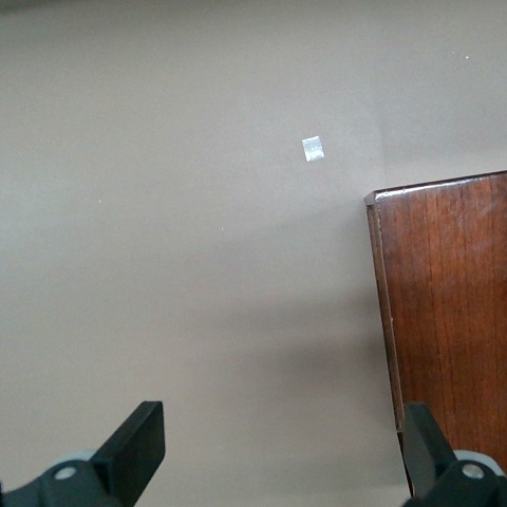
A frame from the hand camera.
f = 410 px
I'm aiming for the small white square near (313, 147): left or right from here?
Right.
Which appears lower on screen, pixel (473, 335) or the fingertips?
The fingertips.
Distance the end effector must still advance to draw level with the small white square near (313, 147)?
About 40.3cm.
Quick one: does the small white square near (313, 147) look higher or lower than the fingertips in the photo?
Higher.
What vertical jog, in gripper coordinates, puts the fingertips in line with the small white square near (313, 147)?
Up by 17.6cm.
